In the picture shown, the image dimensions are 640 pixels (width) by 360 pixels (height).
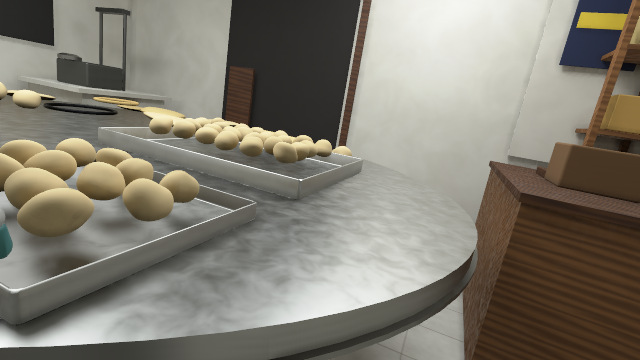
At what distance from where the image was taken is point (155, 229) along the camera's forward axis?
645 mm

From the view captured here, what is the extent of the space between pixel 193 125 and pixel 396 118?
1.97 metres

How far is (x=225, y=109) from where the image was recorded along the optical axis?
3572 millimetres

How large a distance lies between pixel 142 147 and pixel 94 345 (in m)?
1.02

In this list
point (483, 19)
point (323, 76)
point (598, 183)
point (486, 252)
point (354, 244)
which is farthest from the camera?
point (323, 76)

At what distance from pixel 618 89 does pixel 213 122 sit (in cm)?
271.2

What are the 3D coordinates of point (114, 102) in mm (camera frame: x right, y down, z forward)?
(-1509, -569, 2351)

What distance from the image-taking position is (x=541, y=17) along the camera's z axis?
2.36 meters

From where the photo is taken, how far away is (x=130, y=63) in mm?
4049

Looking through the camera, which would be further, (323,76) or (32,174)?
(323,76)

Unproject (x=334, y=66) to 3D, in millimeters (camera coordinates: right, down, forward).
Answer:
(136, -1068, 3013)

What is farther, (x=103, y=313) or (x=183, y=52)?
(x=183, y=52)

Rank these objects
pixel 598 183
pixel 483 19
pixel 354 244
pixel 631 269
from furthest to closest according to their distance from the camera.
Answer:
1. pixel 483 19
2. pixel 598 183
3. pixel 631 269
4. pixel 354 244

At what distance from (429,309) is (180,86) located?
391.0 centimetres

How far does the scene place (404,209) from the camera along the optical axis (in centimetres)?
109.7

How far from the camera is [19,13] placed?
296.3 centimetres

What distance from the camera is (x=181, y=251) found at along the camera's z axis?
58.1 centimetres

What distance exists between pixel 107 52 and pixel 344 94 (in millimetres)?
2915

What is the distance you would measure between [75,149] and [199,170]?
383 millimetres

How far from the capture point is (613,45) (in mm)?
2177

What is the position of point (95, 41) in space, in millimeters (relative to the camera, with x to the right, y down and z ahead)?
(-2539, -1566, 3622)

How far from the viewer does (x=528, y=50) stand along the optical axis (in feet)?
7.94

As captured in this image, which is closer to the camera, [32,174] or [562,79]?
[32,174]
